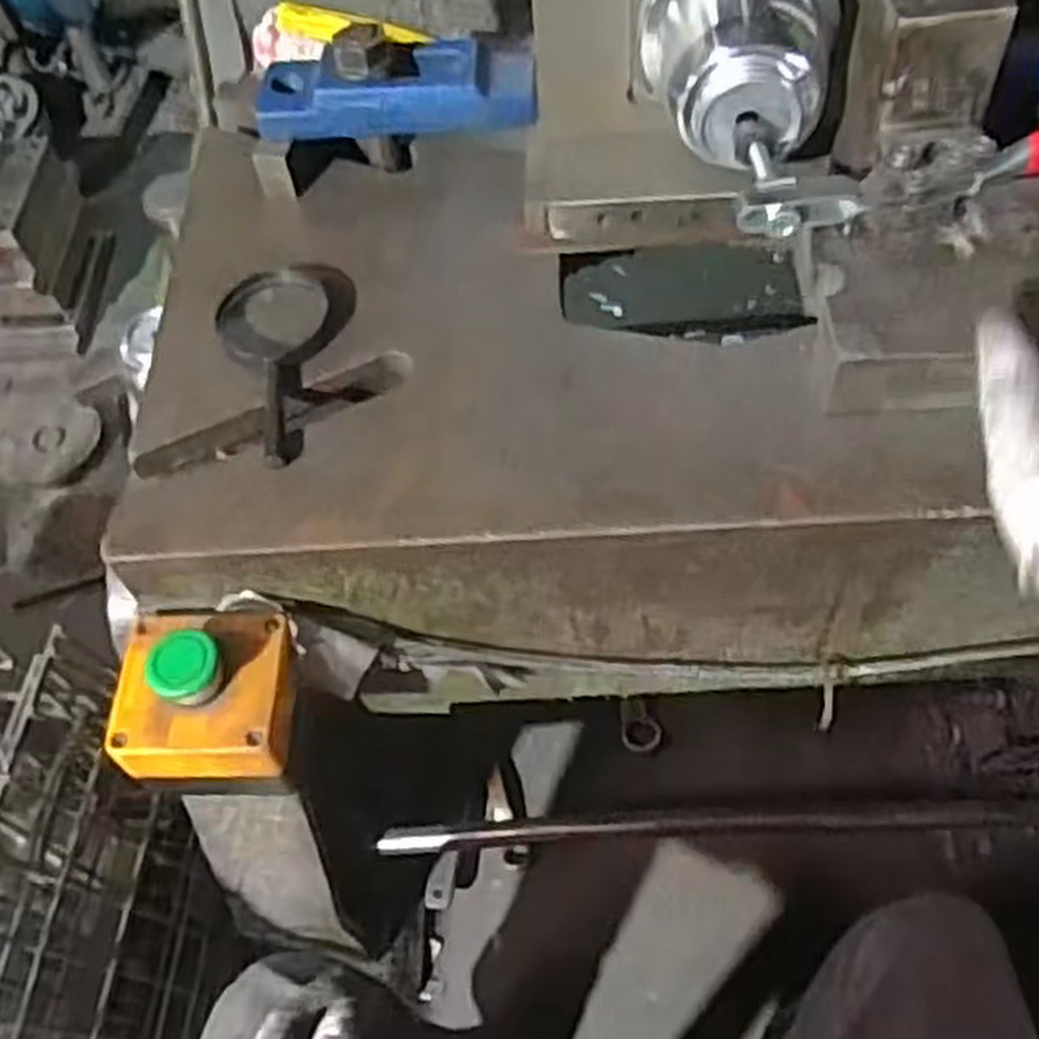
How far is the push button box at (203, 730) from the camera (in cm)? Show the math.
Opposite edges: (112, 700), (294, 700)
Physical span ≈ 8.8 cm
Span in the image = 294 - 112 = 182 px
Focal length ≈ 1010 px
Depth = focal length * physical span / span in the image = 1010 * 8.8 / 182 = 48.8 cm
